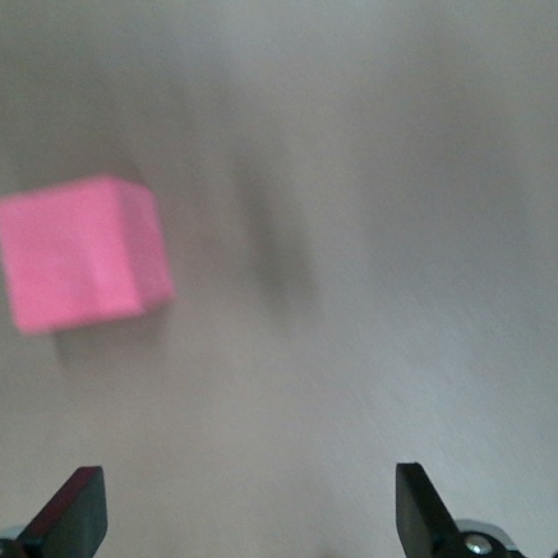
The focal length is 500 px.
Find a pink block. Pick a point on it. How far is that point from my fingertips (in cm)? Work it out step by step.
Where the fingertips would meet: pixel (251, 470), depth ≈ 16.4 cm
Pink block: pixel (81, 244), depth ≈ 21.8 cm
Forward = object depth − fingertip depth = 21.8 − 16.4 = 5.4 cm
Right of the fingertips ≈ -7.9 cm
Down from the fingertips ≈ -8.0 cm
Straight-line distance = √(forward² + right² + down²) = √(5.4² + (-7.9)² + (-8.0)²) = 12.5 cm
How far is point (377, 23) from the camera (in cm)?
26.3
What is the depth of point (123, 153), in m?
0.274
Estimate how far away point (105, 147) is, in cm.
27.4
